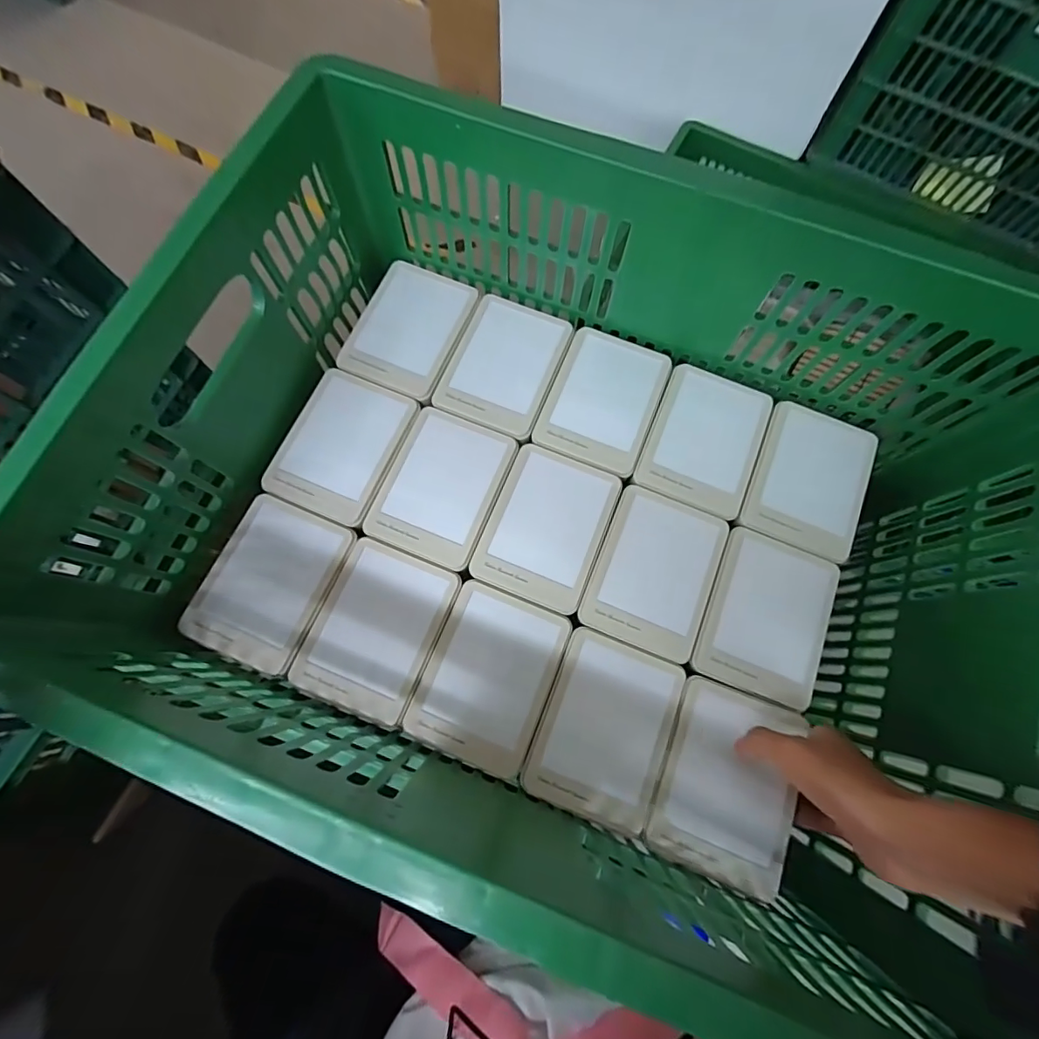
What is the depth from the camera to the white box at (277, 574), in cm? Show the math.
Opposite edges: (301, 509), (225, 657)
Actual size across the line of sight ≈ 14.7 cm
Size in the image = √((301 − 225)² + (657 − 509)²) = 166 px
Focal length ≈ 490 px
Distance = focal length × actual size ÷ size in the image = 490 × 14.7 ÷ 166 = 43.4 cm
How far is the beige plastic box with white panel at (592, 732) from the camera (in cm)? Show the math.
Opposite edges: (637, 650), (577, 816)
Actual size across the line of sight ≈ 14.6 cm
Size in the image = √((637 − 577)² + (816 − 650)²) = 177 px
Distance = focal length × actual size ÷ size in the image = 490 × 14.6 ÷ 177 = 40.4 cm
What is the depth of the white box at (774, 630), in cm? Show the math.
Opposite edges: (792, 547), (747, 692)
Actual size across the line of sight ≈ 13.3 cm
Size in the image = √((792 − 747)² + (692 − 547)²) = 152 px
Distance = focal length × actual size ÷ size in the image = 490 × 13.3 ÷ 152 = 42.9 cm
